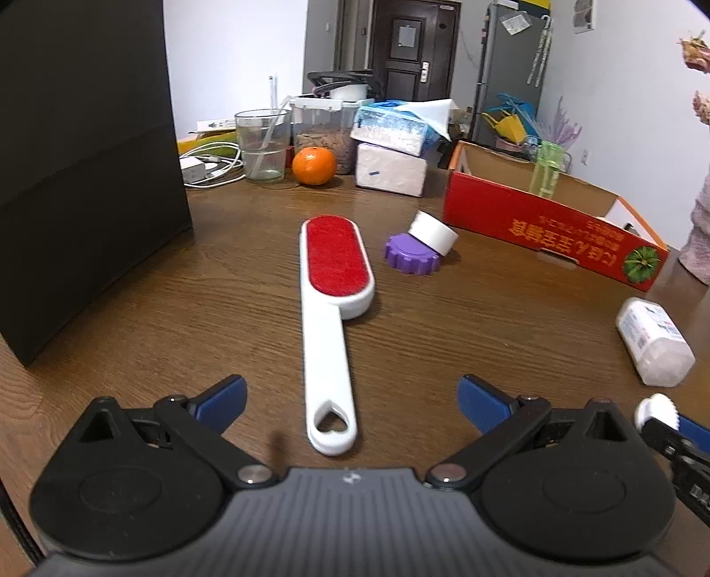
What's farther from the viewpoint: the spot at 278,73 or the spot at 247,263?
the spot at 278,73

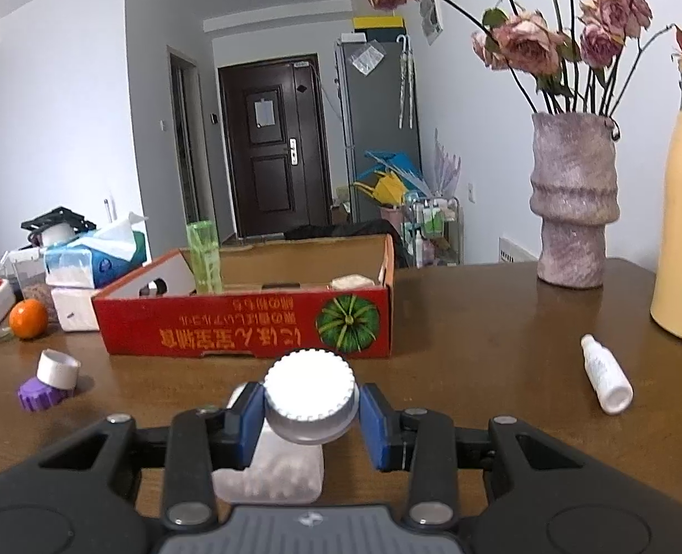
What's farther from the viewpoint: the spot at 259,277 or the spot at 91,436?
the spot at 259,277

